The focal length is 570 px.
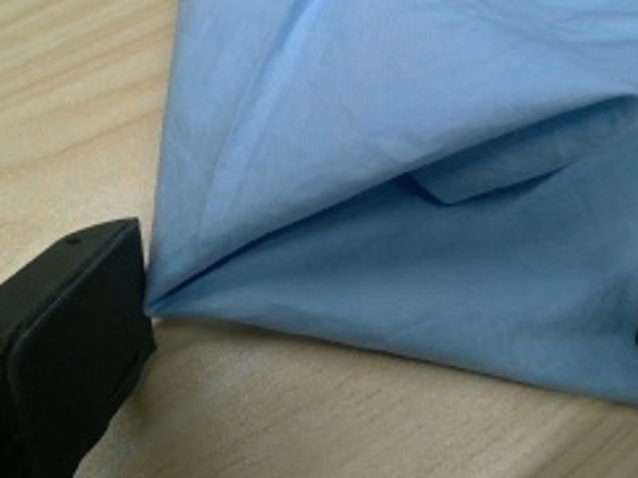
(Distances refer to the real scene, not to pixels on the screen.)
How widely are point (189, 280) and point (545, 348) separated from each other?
5.8cm

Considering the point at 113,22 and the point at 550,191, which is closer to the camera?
the point at 550,191

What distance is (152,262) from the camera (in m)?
0.093

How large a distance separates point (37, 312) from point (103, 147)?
0.223 ft

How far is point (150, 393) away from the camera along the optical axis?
10.5cm

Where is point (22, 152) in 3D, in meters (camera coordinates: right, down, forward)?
(-0.065, -0.019, 0.128)

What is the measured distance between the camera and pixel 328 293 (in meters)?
0.093

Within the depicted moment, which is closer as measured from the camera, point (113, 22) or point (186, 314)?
point (186, 314)

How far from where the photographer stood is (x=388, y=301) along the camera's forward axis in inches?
3.62

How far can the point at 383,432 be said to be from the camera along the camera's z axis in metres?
0.099

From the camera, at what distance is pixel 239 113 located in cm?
9.2

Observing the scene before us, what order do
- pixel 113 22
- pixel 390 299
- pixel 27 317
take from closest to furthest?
pixel 27 317, pixel 390 299, pixel 113 22

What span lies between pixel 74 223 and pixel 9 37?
2.30 inches

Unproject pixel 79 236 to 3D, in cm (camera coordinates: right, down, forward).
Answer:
(-3.5, 0.0, 8.5)

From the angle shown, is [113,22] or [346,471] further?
[113,22]

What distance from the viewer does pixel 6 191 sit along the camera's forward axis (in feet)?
0.406

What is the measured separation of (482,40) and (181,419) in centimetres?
8.2

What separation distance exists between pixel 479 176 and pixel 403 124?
0.71 inches

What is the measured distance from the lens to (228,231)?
0.087m

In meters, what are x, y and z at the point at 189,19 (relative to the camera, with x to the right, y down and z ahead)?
(-0.024, -0.041, 0.105)

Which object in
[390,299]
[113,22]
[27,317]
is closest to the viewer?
[27,317]

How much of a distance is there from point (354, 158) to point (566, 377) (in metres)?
0.048

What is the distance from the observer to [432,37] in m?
0.089
